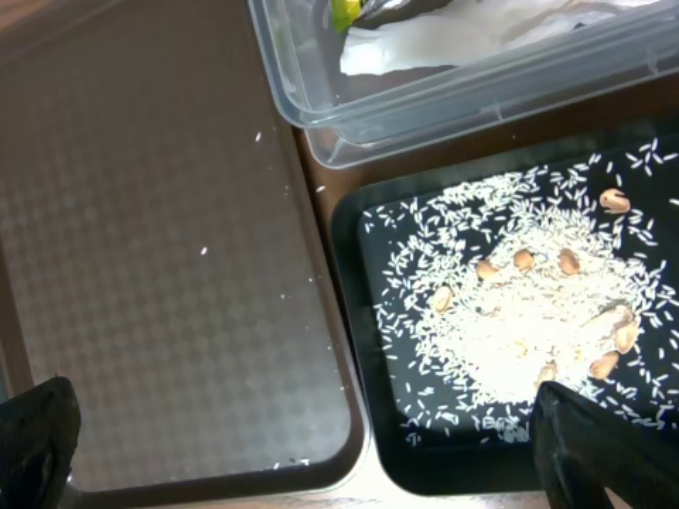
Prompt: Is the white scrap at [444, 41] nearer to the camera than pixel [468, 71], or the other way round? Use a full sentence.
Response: Looking at pixel [468, 71] and the white scrap at [444, 41], the camera sits closer to pixel [468, 71].

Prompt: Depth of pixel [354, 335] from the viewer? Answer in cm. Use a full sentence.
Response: The distance between the lens and pixel [354, 335] is 30.7 centimeters.

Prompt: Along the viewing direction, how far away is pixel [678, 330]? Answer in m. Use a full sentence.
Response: Pixel [678, 330] is at a depth of 0.275 meters.

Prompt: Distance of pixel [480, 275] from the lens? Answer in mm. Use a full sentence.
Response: Pixel [480, 275] is at a depth of 297 millimeters.

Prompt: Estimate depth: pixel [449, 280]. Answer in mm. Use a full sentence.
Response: The range from the camera to pixel [449, 280] is 302 millimeters.

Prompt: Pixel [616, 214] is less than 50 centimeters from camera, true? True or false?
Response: true

